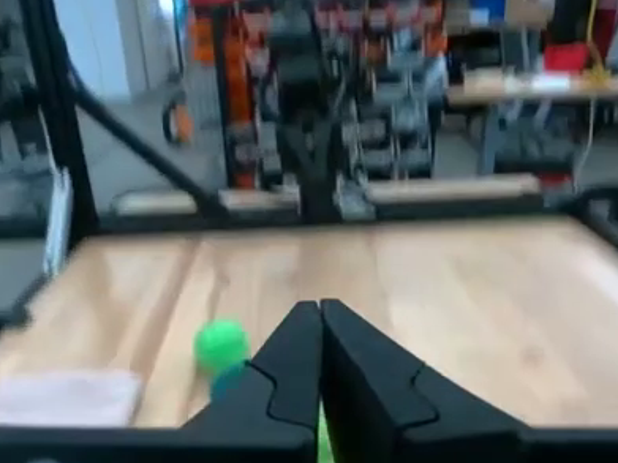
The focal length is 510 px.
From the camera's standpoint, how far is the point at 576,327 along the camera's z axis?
0.511 metres

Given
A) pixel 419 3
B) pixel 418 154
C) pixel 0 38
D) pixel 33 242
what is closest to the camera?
pixel 33 242

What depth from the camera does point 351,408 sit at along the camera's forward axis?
7.7 centimetres

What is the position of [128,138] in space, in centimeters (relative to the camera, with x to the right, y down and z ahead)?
(-25.8, -13.3, 70.8)

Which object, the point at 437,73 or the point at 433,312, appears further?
the point at 437,73

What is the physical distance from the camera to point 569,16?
3657 mm

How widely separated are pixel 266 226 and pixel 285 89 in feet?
0.830

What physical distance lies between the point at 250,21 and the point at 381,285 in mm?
1978

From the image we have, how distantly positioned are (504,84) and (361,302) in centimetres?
214.6

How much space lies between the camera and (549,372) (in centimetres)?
45.4

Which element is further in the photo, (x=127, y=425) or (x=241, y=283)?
(x=241, y=283)

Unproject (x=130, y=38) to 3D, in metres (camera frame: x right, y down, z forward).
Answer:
(-1.640, -1.762, 4.541)

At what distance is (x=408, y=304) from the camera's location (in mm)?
562

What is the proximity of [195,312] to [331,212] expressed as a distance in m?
0.280

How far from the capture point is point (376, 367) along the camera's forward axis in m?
0.073

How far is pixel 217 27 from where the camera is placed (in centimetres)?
230.9

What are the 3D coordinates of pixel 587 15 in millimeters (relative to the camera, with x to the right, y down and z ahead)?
(1884, -1476, 3637)

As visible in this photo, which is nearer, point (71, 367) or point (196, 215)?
point (71, 367)

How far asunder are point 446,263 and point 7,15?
4.459 metres

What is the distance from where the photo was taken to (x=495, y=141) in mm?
2862

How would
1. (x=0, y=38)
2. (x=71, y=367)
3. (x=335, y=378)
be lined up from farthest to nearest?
(x=0, y=38)
(x=71, y=367)
(x=335, y=378)

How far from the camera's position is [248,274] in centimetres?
63.4

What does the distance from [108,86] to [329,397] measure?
5.184m
